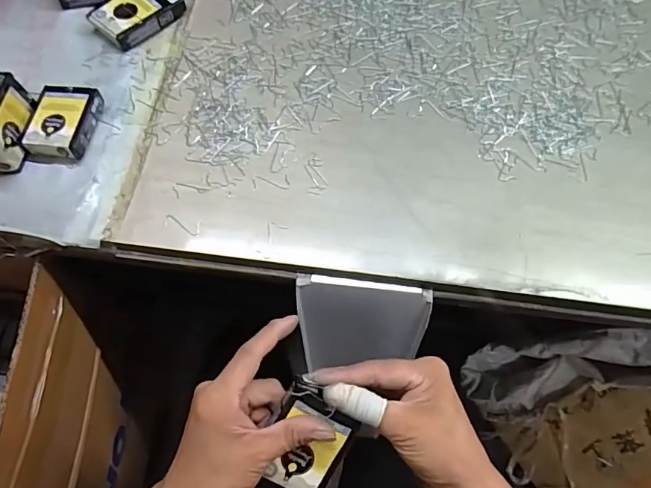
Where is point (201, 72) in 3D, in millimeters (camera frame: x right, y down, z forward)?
(-134, -186, 494)

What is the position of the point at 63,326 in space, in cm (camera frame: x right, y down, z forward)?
(-26.4, 8.2, 46.1)

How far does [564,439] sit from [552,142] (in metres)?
0.484

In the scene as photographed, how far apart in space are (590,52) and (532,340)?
408 mm

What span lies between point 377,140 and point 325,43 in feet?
0.464

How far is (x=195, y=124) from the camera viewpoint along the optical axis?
46.6cm

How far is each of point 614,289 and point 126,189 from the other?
0.442m

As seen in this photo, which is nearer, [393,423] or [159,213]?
[393,423]

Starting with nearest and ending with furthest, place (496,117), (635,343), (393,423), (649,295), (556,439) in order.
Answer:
(393,423) → (649,295) → (496,117) → (635,343) → (556,439)

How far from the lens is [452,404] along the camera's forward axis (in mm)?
319

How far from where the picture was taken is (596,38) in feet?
1.687

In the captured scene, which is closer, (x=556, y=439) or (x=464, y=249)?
(x=464, y=249)

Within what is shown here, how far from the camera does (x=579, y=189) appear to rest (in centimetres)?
43.5

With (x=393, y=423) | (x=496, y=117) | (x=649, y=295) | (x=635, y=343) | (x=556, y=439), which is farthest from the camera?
(x=556, y=439)

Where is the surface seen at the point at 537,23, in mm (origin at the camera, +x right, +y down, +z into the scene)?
(237, -247, 522)

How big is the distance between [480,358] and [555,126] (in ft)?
1.340

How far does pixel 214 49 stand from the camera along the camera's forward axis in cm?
50.9

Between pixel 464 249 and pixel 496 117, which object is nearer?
pixel 464 249

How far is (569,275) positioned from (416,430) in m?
0.201

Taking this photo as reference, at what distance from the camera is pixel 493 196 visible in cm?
43.2

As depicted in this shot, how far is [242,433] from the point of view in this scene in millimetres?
303

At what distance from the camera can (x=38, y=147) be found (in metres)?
0.439

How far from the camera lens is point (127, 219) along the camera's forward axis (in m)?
0.424
